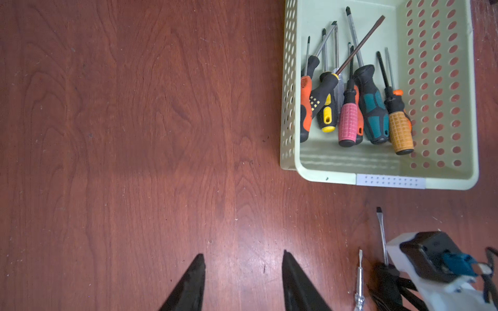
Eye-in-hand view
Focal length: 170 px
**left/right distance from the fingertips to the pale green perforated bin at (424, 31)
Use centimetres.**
right 26.2 centimetres

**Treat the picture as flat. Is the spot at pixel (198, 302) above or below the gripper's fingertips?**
below

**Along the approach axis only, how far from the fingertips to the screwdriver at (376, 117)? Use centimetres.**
18.3 centimetres

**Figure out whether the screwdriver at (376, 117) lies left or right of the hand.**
right

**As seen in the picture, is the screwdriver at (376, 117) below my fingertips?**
no

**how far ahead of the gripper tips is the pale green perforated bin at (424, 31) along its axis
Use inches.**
9.6 inches

